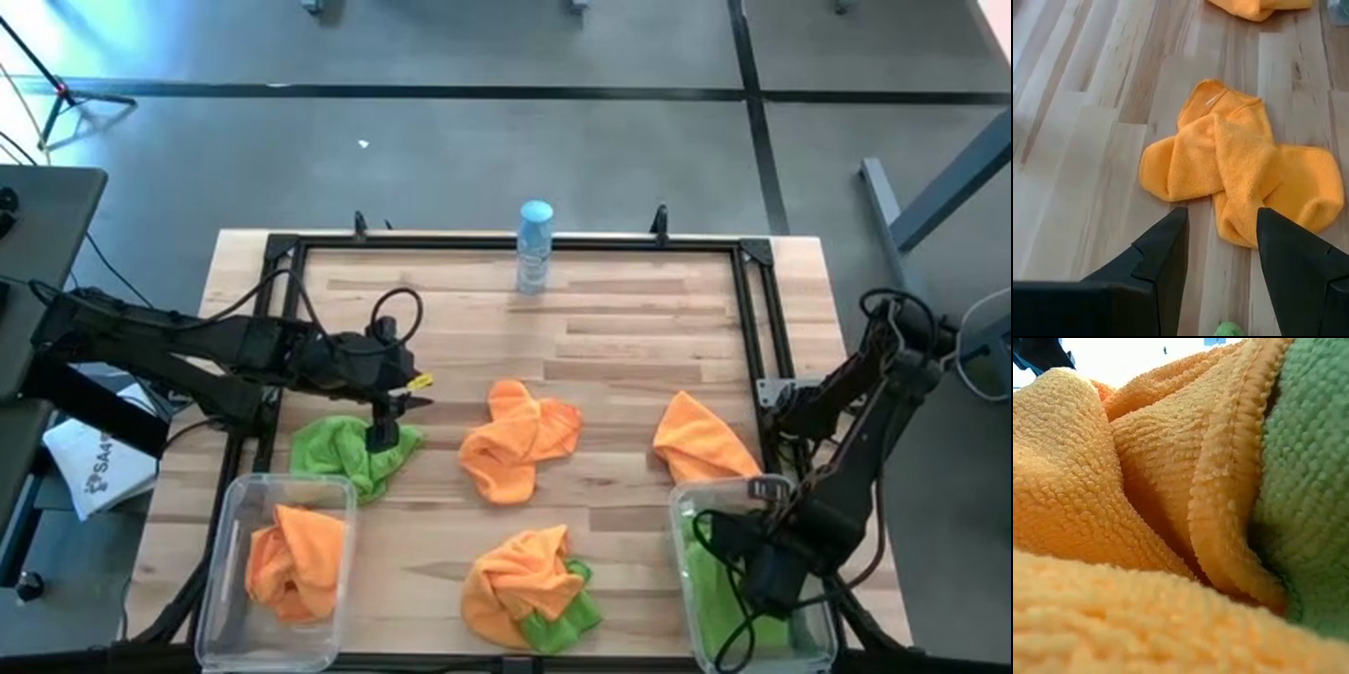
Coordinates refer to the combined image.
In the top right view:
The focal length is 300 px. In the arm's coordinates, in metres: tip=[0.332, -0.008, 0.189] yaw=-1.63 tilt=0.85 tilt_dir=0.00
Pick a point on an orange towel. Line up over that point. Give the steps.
Orange towel: pixel (1239, 173)
Going straight down, the gripper lands at: (1223, 292)
Offset right in the image ≈ 0.017 m
Offset up in the image ≈ 0.098 m
Image right, in the arm's axes = (cos(yaw), sin(yaw)) = (cos(-1.63), sin(-1.63)) = (-0.059, -0.998)
Image up, in the arm's axes = (-sin(yaw), cos(yaw)) = (0.998, -0.059)
Move = offset right · image right + offset up · image up = 0.017 · (-0.059, -0.998) + 0.098 · (0.998, -0.059) = (0.097, -0.023) m
New position = tip + move = (0.332, -0.008) + (0.097, -0.023) = (0.429, -0.031) m
Distance to move = √(0.097² + (-0.023)²) = 0.100 m
Already lined up (within 0.02 m)? 0.100 ≥ 0.02, so no
